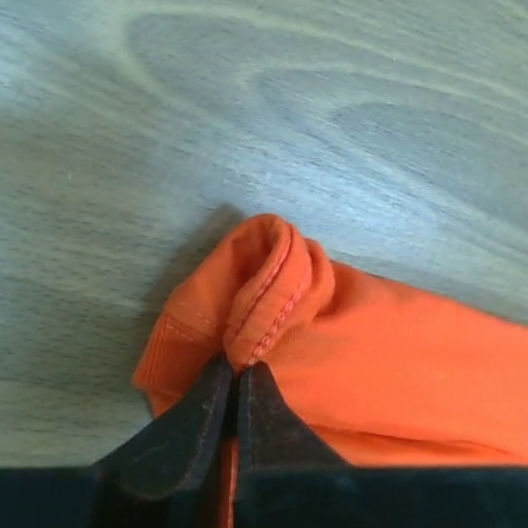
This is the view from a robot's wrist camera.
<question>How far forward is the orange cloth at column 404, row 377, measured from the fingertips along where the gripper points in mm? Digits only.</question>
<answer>9</answer>
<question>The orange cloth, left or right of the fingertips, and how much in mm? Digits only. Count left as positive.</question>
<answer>-51</answer>
